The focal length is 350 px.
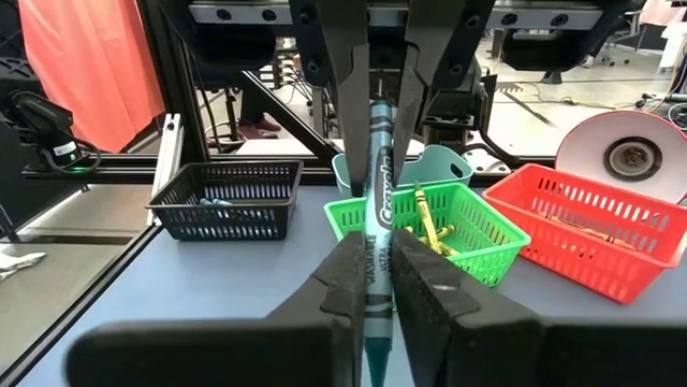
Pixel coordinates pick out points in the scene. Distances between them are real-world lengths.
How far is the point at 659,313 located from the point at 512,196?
158 mm

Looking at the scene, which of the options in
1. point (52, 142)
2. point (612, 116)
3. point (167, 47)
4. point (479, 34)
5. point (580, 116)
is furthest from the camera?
point (580, 116)

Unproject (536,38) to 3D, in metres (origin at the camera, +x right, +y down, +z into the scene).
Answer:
(0.094, -0.074, 0.169)

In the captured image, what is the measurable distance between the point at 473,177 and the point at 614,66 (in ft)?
17.55

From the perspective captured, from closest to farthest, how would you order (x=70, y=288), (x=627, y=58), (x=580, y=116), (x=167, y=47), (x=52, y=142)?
(x=167, y=47), (x=52, y=142), (x=70, y=288), (x=580, y=116), (x=627, y=58)

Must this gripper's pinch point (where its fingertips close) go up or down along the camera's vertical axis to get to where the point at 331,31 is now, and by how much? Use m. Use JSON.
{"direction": "up", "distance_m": 0.078}

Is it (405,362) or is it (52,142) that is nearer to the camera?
(405,362)

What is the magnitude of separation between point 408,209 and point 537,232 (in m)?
0.12

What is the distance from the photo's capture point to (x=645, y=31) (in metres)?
4.03

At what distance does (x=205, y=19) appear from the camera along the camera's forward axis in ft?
0.53

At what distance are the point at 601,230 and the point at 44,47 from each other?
285.6 centimetres

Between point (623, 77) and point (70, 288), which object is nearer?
point (70, 288)

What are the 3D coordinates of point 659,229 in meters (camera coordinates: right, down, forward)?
(0.300, 0.036, 0.329)

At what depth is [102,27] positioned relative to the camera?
2.60m

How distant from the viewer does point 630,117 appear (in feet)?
1.27

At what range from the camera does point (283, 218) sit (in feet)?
1.21

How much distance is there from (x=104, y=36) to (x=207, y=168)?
115.66 inches

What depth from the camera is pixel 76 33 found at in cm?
234.3

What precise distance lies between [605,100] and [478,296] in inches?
171.95

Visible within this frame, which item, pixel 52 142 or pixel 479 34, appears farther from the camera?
pixel 52 142

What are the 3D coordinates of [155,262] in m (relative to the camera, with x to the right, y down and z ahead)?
(-0.195, 0.074, 0.363)

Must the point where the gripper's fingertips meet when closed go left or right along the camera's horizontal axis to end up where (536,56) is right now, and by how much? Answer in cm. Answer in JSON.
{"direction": "right", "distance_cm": 8.3}

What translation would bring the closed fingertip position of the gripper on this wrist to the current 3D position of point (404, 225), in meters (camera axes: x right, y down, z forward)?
(0.054, 0.017, 0.263)

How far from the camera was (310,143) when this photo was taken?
482 millimetres

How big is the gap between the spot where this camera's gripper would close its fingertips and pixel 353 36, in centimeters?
7.9

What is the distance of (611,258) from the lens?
0.28 metres

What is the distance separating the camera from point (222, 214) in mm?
364
